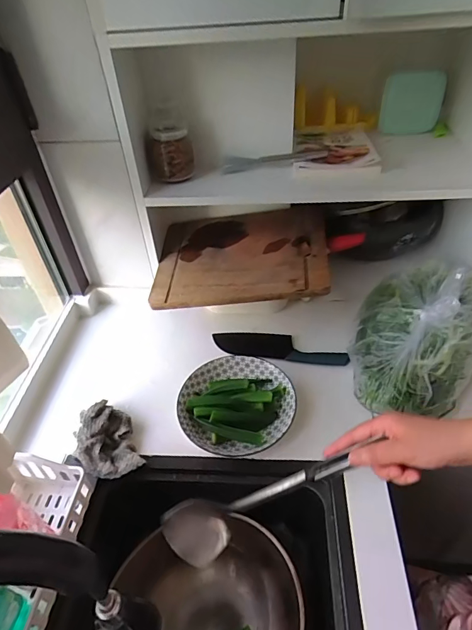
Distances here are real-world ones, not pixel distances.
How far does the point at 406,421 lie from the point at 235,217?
0.64m

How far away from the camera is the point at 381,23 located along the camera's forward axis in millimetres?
585

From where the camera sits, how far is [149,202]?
0.79 metres

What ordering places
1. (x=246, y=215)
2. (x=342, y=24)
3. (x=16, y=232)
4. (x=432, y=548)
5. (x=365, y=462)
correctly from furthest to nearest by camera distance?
(x=432, y=548) > (x=246, y=215) > (x=16, y=232) > (x=342, y=24) > (x=365, y=462)

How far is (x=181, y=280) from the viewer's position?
839mm

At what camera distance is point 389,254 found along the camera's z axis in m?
1.05

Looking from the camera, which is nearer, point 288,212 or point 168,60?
point 168,60

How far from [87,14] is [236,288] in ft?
1.59

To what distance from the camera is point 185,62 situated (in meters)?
0.65

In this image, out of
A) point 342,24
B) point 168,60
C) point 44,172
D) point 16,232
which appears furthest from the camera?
point 16,232

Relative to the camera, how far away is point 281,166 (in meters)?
0.85

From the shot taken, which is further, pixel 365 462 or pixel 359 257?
pixel 359 257

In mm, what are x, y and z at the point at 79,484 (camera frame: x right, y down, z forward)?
(-234, 253, 606)

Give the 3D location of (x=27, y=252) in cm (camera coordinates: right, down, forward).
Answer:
(-45.5, -13.6, 88.1)

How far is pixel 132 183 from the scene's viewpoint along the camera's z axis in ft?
2.50

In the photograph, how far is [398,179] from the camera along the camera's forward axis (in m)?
0.80

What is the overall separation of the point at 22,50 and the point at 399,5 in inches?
21.92

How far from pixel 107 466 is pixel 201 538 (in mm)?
194

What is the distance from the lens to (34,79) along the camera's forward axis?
2.160ft

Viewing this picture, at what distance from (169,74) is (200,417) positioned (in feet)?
1.89

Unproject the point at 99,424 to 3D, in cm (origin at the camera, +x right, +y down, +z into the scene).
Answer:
(-22.6, 18.1, 66.7)

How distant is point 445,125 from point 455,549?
1.14 meters

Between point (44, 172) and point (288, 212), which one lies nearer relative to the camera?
point (44, 172)
